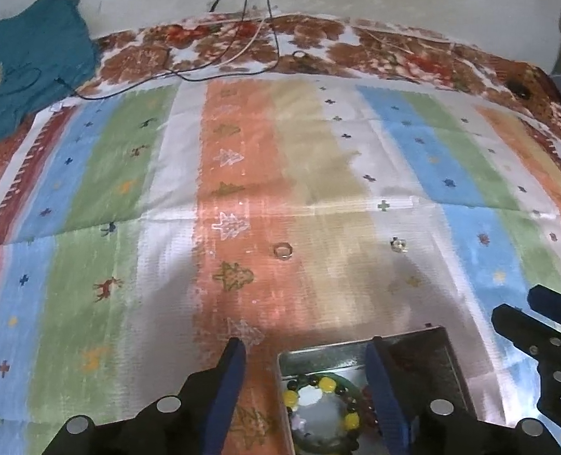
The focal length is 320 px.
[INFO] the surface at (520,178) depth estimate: 500 mm
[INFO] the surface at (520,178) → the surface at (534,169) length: 101 mm
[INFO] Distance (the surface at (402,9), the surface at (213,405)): 1139 mm
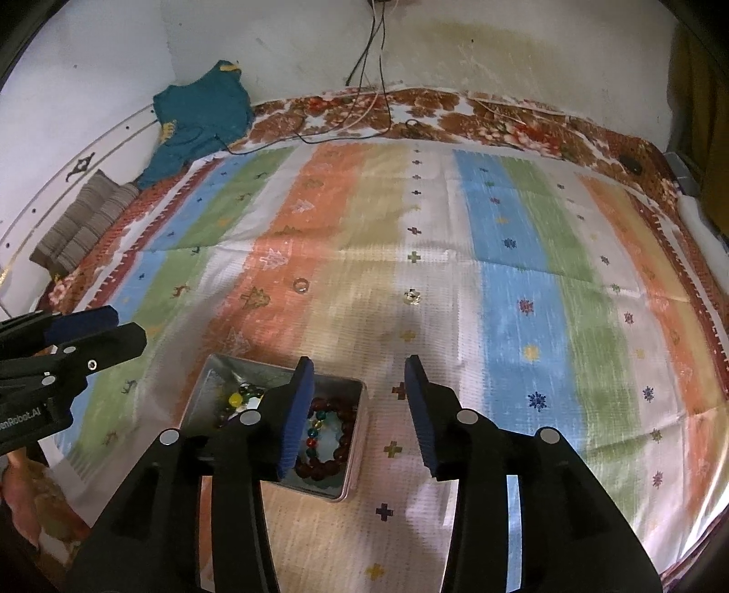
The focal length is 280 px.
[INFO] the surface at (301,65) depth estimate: 737 mm
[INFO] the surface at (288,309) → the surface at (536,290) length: 306 mm
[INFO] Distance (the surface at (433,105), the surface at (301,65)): 503 mm
